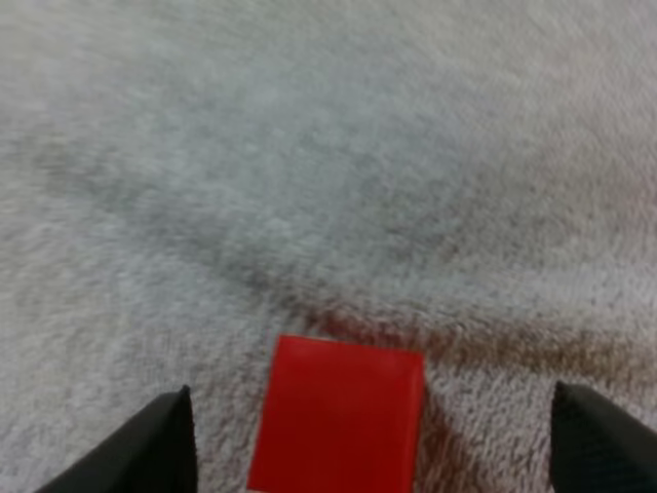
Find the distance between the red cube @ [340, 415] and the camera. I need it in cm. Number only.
15.2
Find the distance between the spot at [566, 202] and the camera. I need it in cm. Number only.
20.3
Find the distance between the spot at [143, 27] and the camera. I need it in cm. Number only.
25.4
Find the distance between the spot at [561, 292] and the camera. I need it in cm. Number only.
19.3
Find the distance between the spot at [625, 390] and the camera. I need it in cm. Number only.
18.1
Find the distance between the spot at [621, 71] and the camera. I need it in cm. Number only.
21.6
